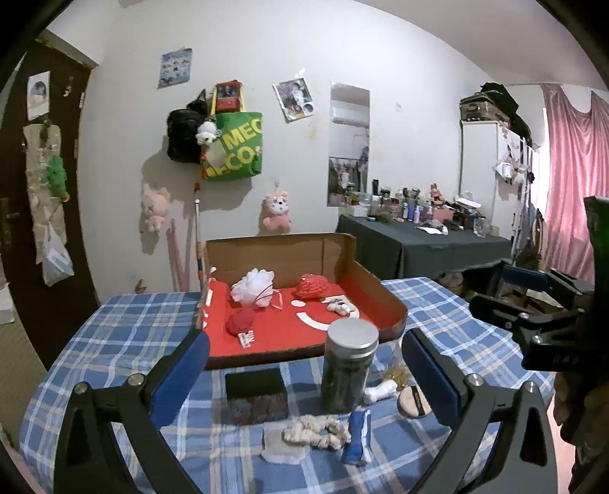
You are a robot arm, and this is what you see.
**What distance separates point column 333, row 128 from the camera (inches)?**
Estimated at 52.1 inches.

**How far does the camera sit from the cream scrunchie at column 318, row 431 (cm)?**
Looks like 22.1 centimeters.

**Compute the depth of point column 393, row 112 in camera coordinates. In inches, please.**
Maybe 54.0 inches.

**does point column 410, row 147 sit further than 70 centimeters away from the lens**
yes

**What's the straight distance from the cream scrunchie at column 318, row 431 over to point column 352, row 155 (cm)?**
Best guess: 154.4 centimeters.

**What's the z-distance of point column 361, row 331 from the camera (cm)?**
I'd estimate 24.3 centimeters.

